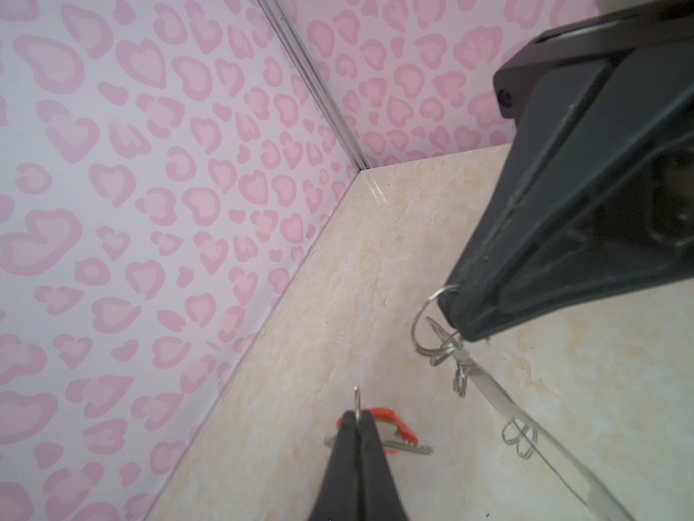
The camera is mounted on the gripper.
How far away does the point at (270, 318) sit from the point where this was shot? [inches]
26.0 inches

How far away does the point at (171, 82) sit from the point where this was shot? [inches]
21.2 inches

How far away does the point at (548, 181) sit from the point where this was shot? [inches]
3.0 inches

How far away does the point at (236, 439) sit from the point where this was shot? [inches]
19.9 inches

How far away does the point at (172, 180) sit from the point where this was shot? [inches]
21.5 inches

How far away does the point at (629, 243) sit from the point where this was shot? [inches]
3.6 inches

